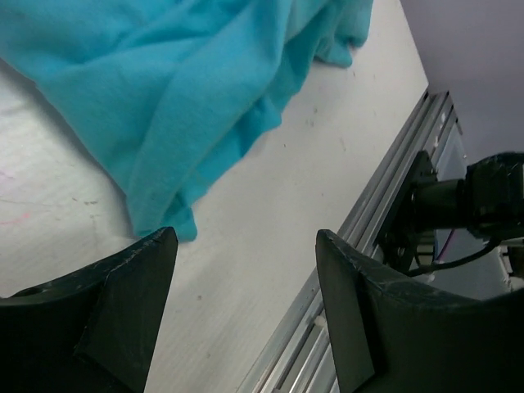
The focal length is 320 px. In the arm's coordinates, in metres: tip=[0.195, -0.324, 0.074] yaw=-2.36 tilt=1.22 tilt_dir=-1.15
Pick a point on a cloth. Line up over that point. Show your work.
Cloth: at (150, 75)
Going straight down, the gripper lands at: (182, 241)
Error right in the picture ≈ -0.044 m
Error up in the picture ≈ 0.071 m
Picture right, in the arm's axes = (cos(yaw), sin(yaw)) = (cos(-2.36), sin(-2.36)) = (-0.710, -0.704)
Picture up, in the arm's axes = (-sin(yaw), cos(yaw)) = (0.704, -0.710)
Move = error right · picture right + error up · picture up = -0.044 · (-0.710, -0.704) + 0.071 · (0.704, -0.710) = (0.081, -0.019) m
Goal = tip + move = (0.195, -0.324) + (0.081, -0.019) = (0.276, -0.343) m
Distance to move = √(0.081² + (-0.019)²) = 0.083 m
Lined up before the move (within 0.02 m)? 0.083 ≥ 0.02, so no
